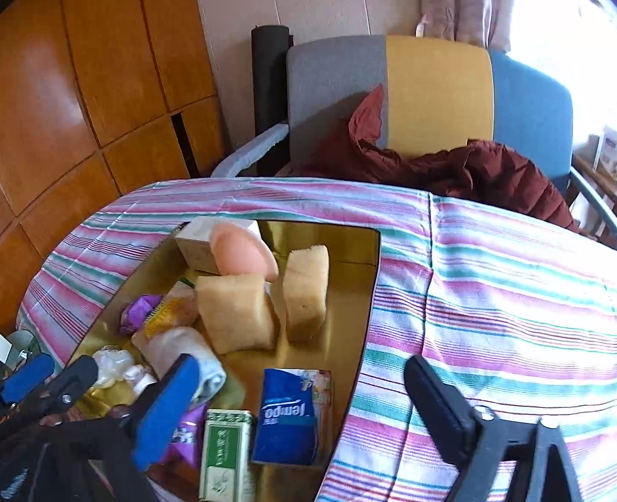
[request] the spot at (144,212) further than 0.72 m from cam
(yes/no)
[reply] no
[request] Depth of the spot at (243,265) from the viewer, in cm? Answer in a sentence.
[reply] The spot at (243,265) lies at roughly 21.7 cm from the camera.
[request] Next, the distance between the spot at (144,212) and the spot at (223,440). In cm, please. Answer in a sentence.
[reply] The vector from the spot at (144,212) to the spot at (223,440) has a length of 54.9 cm.
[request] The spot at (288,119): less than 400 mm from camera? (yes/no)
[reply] no
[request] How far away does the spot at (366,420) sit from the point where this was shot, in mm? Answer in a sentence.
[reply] From the lens, the spot at (366,420) is about 168 mm away.
